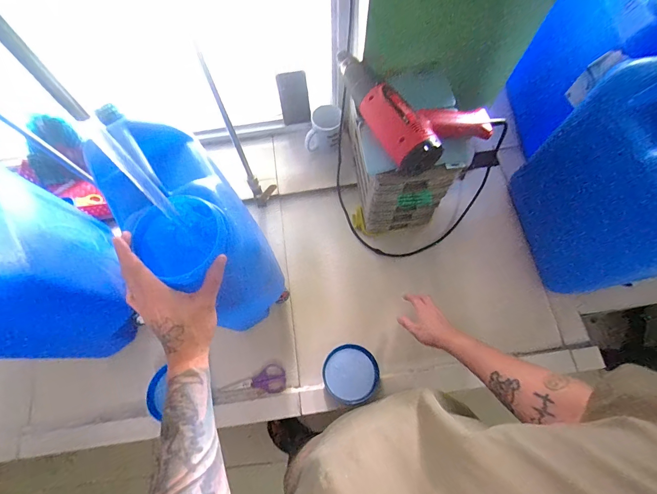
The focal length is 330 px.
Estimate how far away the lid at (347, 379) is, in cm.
73.7
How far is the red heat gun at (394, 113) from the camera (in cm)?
58.4
